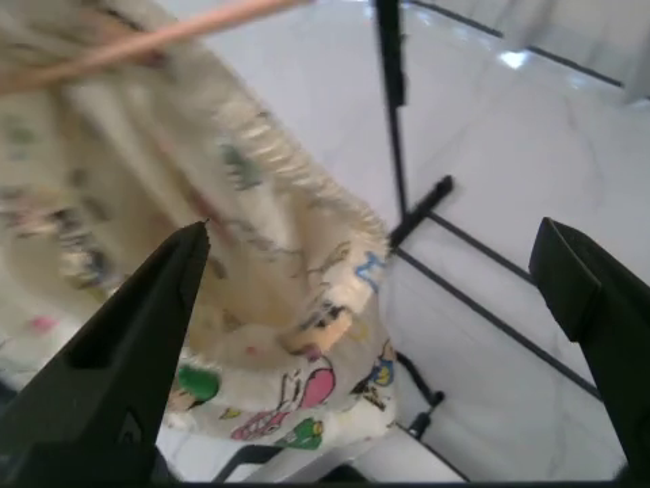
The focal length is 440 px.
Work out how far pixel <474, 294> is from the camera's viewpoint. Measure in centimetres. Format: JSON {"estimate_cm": 108.2}
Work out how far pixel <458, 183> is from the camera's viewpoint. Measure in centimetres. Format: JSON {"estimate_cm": 125.1}
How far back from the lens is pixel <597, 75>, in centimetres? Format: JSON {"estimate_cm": 130.9}
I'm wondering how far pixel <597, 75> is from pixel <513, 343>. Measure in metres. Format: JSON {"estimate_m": 0.902}
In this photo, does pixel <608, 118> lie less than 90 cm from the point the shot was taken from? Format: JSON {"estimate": false}
